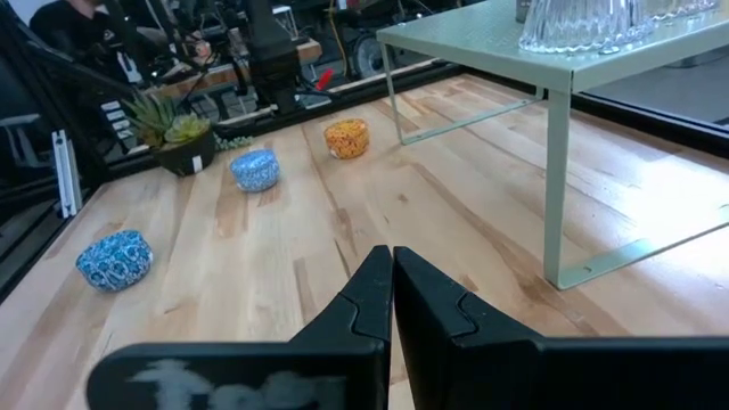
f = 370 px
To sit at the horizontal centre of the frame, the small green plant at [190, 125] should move right.
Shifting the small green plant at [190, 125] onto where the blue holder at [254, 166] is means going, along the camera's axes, 139 millimetres to the right, 79 millimetres down and 122 millimetres back.
